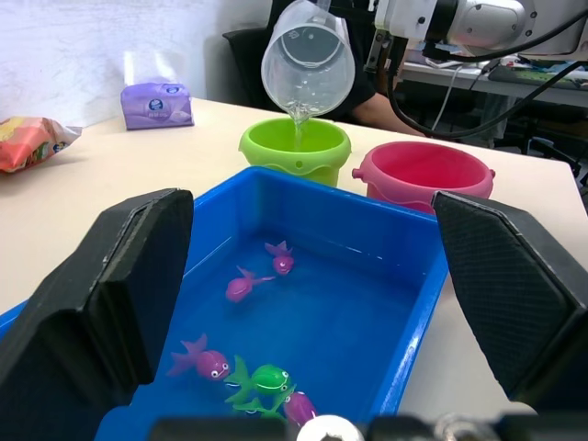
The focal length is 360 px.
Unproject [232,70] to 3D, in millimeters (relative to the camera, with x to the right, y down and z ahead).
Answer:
(-159, -393, 951)

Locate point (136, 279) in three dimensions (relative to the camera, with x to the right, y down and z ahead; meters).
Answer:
(-0.027, 0.010, 0.062)

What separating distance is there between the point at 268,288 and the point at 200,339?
74mm

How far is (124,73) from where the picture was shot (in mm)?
717

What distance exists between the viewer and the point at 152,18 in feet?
2.428

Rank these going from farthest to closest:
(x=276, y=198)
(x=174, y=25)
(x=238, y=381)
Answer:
(x=174, y=25), (x=276, y=198), (x=238, y=381)

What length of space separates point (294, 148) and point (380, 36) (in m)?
0.148

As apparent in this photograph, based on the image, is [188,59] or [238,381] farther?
[188,59]

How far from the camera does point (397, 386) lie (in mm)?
169

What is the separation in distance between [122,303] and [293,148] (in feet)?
1.239

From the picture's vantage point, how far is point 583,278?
0.058 metres

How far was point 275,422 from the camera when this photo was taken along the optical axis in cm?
4.8

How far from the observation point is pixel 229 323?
0.271 meters

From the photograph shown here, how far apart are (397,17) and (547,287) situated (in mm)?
315

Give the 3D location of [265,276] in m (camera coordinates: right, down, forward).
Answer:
(-0.024, 0.050, 0.317)

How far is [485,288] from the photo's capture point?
0.075m

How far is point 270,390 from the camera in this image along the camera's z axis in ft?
0.690

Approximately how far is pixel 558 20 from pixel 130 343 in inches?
15.45

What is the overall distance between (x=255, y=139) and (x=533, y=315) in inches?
13.92

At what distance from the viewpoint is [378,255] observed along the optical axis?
0.992 ft

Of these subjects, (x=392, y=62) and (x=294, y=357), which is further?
(x=392, y=62)

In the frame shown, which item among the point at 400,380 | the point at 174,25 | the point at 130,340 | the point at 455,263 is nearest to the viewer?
the point at 130,340
